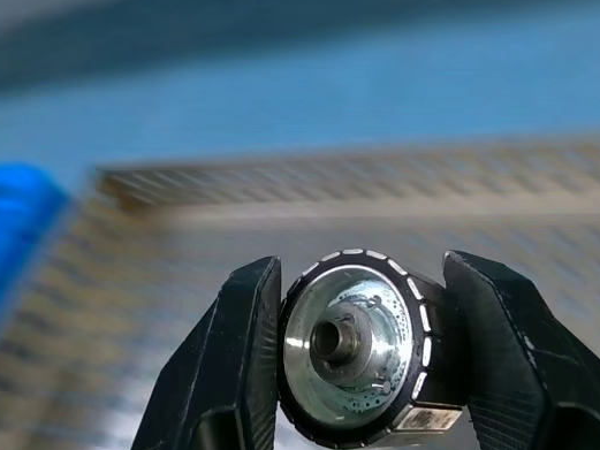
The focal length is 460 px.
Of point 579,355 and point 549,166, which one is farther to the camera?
point 549,166

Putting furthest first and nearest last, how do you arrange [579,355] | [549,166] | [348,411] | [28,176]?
[28,176] → [549,166] → [348,411] → [579,355]

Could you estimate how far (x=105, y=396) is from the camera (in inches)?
7.79

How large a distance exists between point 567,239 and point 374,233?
7.7 cm

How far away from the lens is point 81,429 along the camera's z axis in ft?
0.630

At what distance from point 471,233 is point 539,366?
133 mm

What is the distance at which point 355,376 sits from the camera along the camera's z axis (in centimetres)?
8.5

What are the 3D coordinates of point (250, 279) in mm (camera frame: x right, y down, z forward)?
(-9, 10, 85)

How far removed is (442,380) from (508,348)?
0.015 meters

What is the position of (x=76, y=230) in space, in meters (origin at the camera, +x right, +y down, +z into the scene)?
(-0.113, 0.003, 0.232)

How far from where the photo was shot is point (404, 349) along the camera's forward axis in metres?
0.081

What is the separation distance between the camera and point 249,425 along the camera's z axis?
6.4 centimetres

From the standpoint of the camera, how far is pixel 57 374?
211mm

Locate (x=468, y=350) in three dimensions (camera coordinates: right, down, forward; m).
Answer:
(0.031, 0.023, 0.084)

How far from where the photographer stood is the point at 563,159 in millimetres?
177

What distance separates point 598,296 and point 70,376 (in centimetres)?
22.3

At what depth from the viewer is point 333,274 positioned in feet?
0.317

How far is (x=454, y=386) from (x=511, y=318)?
0.78 inches

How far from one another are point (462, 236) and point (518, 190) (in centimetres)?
3.1

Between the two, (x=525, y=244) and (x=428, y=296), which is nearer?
(x=428, y=296)

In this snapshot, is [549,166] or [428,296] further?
[549,166]

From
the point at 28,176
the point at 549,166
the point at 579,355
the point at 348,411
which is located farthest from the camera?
the point at 28,176

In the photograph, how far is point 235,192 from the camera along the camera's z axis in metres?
0.238
